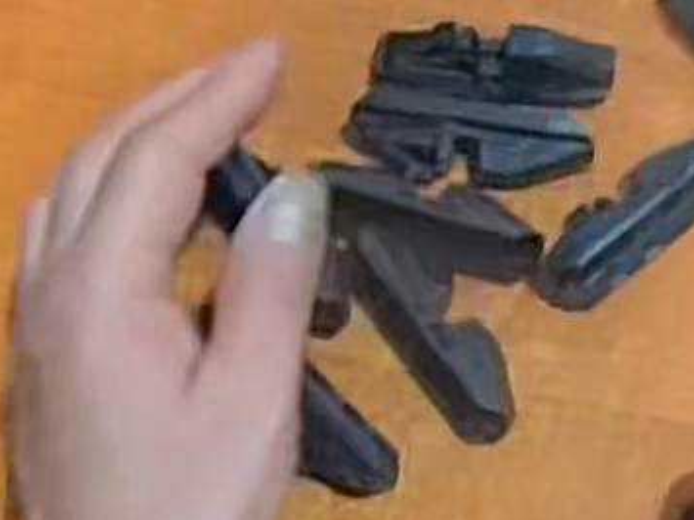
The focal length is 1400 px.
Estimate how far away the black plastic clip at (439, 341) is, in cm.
40.5
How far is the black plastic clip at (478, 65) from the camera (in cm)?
43.6
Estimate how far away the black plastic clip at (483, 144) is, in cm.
42.5
